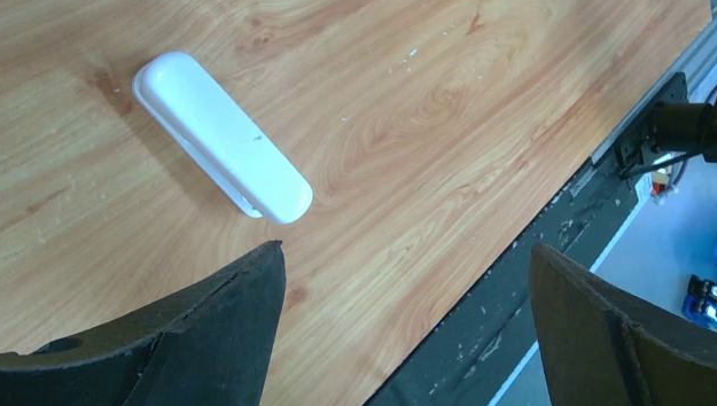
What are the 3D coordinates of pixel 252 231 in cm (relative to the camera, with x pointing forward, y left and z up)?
(32.0, 6.5, -1.7)

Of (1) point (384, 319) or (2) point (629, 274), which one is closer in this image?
(1) point (384, 319)

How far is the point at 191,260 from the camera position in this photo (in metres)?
0.301

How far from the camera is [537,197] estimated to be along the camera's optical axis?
1.615ft

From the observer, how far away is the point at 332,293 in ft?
1.186

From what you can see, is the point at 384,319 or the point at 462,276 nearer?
the point at 384,319

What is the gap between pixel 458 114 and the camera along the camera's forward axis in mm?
411

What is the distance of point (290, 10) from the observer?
0.314 metres

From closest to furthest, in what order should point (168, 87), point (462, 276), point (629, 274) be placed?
point (168, 87) < point (462, 276) < point (629, 274)

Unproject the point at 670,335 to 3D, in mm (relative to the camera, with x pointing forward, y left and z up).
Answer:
(77, -52, -22)

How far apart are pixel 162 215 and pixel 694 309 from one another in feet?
2.649

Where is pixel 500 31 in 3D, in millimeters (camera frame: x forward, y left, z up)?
(428, -127, 153)

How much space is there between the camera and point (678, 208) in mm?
696

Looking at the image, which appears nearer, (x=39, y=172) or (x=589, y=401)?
(x=589, y=401)

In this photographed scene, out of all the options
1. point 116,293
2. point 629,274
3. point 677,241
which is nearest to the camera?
point 116,293

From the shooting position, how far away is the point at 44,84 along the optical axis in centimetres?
25.0

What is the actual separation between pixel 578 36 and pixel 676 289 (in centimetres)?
47.0

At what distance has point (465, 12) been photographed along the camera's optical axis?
40.0cm

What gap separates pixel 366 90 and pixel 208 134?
139 millimetres

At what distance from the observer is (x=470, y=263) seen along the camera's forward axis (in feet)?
1.456

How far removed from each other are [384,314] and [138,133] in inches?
8.65

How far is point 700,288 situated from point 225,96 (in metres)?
0.815

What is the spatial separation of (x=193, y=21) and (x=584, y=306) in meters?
0.260
